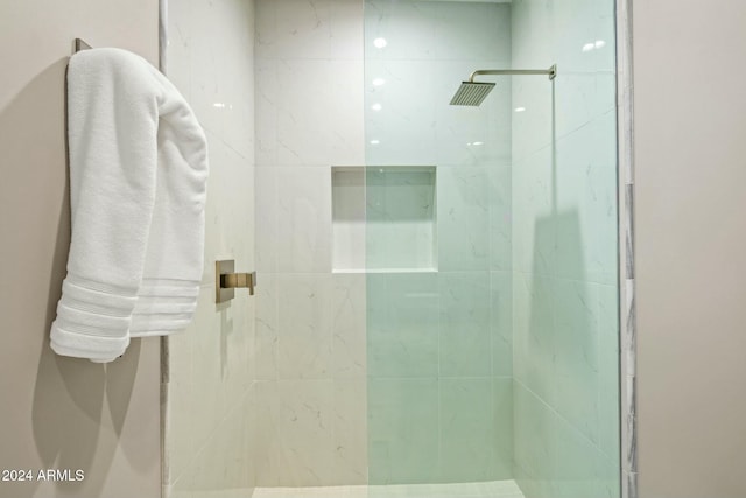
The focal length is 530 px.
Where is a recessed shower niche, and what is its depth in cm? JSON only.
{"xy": [384, 218], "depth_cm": 204.5}
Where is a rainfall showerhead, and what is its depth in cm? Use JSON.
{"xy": [484, 89], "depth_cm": 200.7}
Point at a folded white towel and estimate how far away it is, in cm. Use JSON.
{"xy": [128, 205], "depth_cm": 117.2}
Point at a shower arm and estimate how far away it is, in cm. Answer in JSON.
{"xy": [515, 71], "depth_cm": 199.6}
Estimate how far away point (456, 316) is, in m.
2.036
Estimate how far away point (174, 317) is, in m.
1.346
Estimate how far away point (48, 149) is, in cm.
116.5
